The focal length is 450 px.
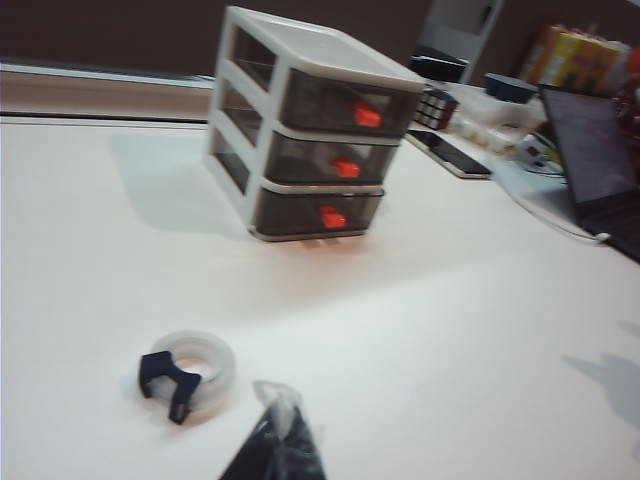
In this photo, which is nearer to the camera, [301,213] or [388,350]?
[388,350]

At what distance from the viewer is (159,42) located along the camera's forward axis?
62.1 cm

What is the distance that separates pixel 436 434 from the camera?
0.941ft

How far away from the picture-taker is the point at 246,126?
17.06 inches

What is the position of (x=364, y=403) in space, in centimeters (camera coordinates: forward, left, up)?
(29.0, -2.3, -10.3)

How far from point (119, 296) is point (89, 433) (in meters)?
0.10

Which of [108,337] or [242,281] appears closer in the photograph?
[108,337]

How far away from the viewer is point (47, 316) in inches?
10.80

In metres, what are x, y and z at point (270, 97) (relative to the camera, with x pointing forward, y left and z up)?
(0.371, 0.047, 0.118)

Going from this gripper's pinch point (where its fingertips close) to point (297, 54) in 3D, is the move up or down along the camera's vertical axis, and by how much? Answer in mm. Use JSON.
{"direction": "up", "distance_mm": 178}

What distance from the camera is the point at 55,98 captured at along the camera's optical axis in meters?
0.53

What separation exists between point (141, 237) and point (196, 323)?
0.10m

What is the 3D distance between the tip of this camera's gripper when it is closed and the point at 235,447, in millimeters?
167

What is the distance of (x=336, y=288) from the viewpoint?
0.38 metres

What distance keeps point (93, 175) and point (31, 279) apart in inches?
5.92

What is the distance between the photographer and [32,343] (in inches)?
10.09

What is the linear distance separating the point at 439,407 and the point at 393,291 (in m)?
0.12

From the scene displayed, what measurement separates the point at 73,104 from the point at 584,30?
1.09m

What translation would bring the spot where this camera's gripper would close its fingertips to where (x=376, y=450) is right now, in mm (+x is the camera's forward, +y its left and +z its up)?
(169, -37, -83)

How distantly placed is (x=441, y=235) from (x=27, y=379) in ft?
1.34

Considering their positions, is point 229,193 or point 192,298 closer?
point 192,298

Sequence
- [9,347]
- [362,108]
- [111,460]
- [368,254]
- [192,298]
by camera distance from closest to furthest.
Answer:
[111,460] < [9,347] < [192,298] < [362,108] < [368,254]

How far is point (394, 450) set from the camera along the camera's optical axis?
0.27 m

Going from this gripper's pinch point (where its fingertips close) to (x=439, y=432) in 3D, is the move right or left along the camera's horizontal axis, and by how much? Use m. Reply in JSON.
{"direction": "right", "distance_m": 0.079}

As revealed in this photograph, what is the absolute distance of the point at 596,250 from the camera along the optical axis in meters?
0.62

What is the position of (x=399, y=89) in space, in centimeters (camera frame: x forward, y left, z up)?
(38.4, -6.0, 12.8)

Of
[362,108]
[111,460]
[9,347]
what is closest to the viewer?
[111,460]
